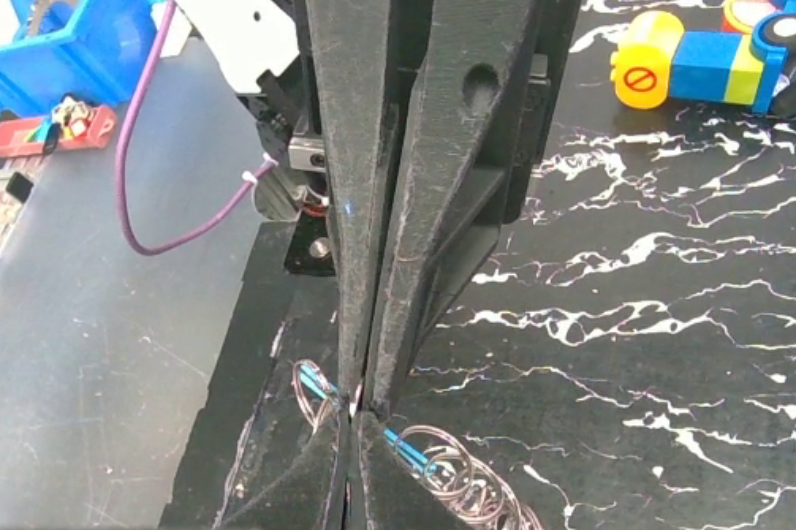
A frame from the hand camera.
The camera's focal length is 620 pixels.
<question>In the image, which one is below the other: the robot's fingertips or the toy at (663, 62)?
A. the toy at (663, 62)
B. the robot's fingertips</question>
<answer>B</answer>
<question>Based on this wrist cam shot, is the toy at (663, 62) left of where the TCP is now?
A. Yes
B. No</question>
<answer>B</answer>
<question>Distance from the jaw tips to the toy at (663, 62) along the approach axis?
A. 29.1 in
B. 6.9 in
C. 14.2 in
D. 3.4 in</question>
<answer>C</answer>
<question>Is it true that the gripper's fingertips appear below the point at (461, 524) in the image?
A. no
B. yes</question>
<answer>A</answer>
